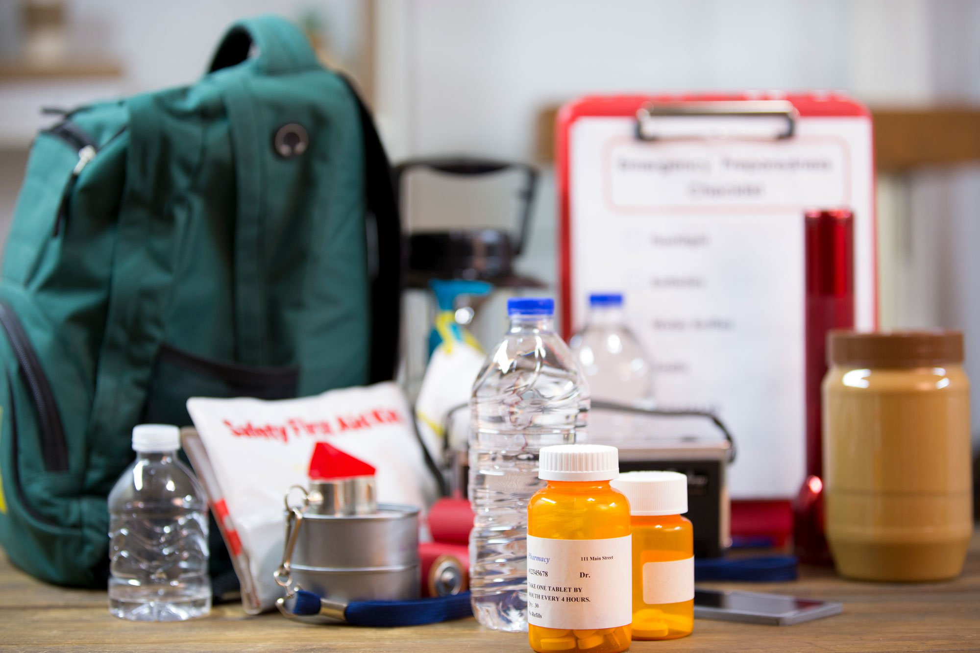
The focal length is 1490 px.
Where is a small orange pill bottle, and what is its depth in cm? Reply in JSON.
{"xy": [659, 554], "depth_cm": 82.1}
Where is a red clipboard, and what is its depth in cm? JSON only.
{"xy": [626, 206], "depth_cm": 112.4}
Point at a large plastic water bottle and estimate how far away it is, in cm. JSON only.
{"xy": [510, 448], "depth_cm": 89.5}
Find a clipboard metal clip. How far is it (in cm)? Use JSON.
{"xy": [720, 124], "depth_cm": 113.5}
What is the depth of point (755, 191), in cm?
112.4
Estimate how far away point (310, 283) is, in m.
1.040
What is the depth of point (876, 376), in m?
0.951
